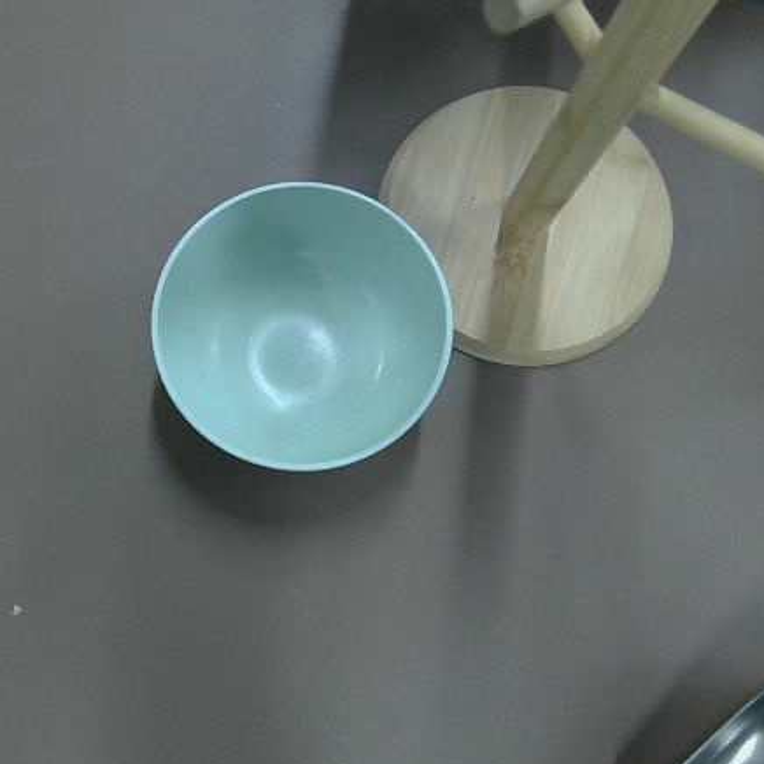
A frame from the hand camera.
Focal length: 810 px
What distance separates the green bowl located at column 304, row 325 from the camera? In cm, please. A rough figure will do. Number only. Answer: 41
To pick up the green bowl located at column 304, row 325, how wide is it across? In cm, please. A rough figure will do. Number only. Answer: 13
